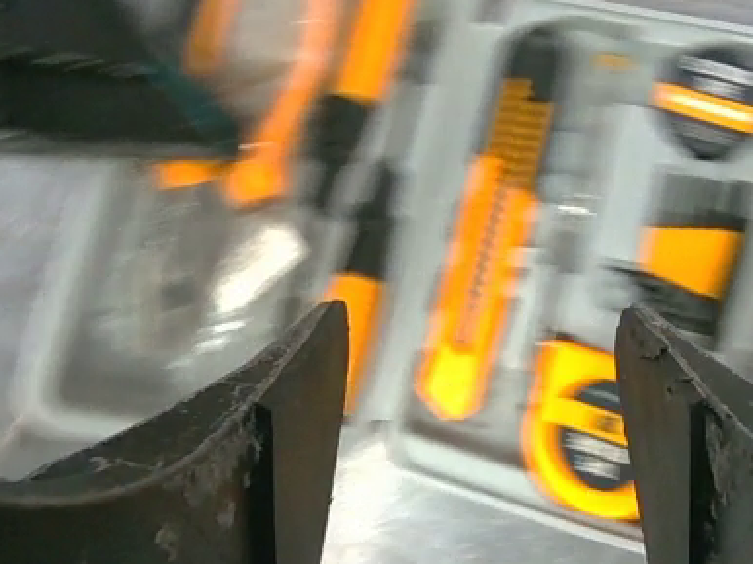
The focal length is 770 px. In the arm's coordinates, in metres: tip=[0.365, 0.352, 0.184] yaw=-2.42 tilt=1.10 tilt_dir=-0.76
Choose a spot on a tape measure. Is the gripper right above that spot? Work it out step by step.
Tape measure: at (576, 449)
Going straight down, the gripper lands at: (552, 357)
Error right in the picture ~ 0.008 m
Error up in the picture ~ -0.034 m
Picture right, in the arm's axes = (cos(yaw), sin(yaw)) = (cos(-2.42), sin(-2.42)) = (-0.751, -0.661)
Picture up, in the arm's axes = (-sin(yaw), cos(yaw)) = (0.661, -0.751)
Move = error right * picture right + error up * picture up = 0.008 * (-0.751, -0.661) + (-0.034) * (0.661, -0.751) = (-0.028, 0.020) m
New position = tip + move = (0.365, 0.352) + (-0.028, 0.020) = (0.337, 0.372) m
Length of the move = sqrt((-0.028)**2 + 0.020**2) = 0.034 m
Lined up (within 0.02 m)? 0.034 >= 0.02, so no
